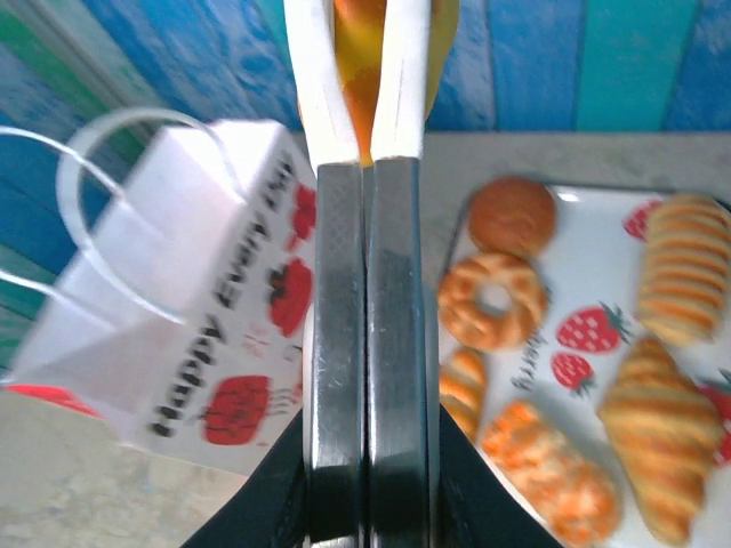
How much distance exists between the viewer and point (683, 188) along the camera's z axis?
0.464 metres

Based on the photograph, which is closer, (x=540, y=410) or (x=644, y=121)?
(x=540, y=410)

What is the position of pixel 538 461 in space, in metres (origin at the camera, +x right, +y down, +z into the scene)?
(0.133, 0.147, 0.343)

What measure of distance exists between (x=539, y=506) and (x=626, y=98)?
1.446 ft

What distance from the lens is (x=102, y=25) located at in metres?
0.670

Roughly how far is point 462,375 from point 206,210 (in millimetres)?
273

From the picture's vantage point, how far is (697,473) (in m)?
0.316

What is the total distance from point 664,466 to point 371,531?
0.348 meters

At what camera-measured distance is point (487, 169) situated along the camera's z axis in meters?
0.558

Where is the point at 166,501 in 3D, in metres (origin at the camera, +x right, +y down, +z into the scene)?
(-0.213, 0.246, 0.473)

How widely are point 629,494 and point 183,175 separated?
441 mm

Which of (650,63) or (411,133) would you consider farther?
(650,63)

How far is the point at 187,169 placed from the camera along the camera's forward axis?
0.370m

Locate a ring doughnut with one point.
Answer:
(493, 301)

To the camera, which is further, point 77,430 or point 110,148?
point 110,148

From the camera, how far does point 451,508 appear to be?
0.061 meters

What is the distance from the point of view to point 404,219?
0.247 ft

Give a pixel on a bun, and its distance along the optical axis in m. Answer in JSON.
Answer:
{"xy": [511, 214], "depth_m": 0.455}

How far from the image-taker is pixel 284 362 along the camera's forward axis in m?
0.320
